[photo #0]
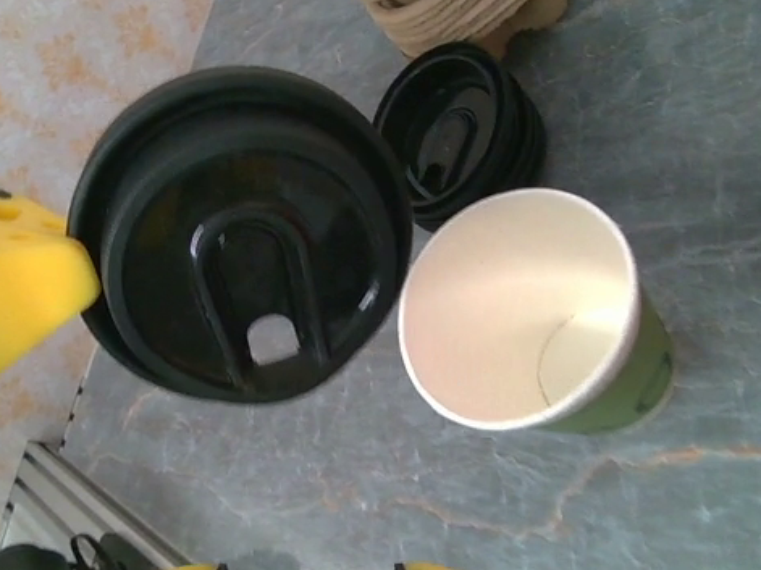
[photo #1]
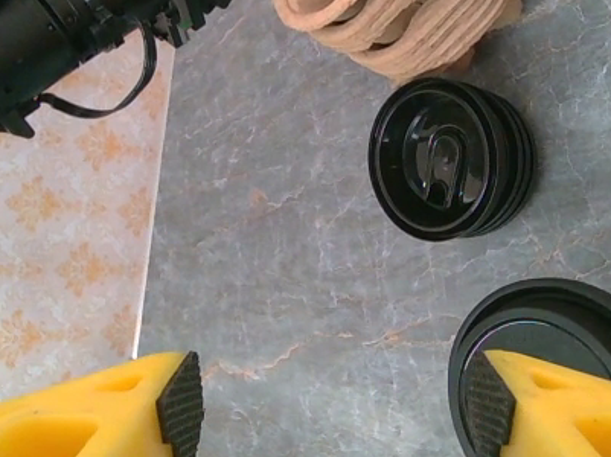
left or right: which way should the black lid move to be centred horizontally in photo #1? left
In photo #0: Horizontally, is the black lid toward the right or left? left
